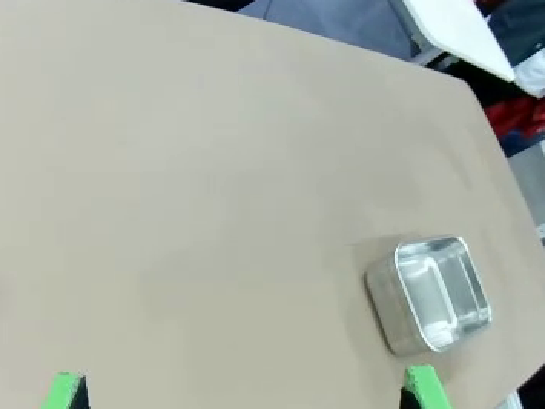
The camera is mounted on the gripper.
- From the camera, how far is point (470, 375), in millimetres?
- 694 mm
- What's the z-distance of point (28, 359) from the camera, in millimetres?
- 348 mm
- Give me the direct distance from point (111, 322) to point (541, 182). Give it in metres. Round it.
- 1.93 m
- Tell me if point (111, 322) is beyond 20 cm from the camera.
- Yes
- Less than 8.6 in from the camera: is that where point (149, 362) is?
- No
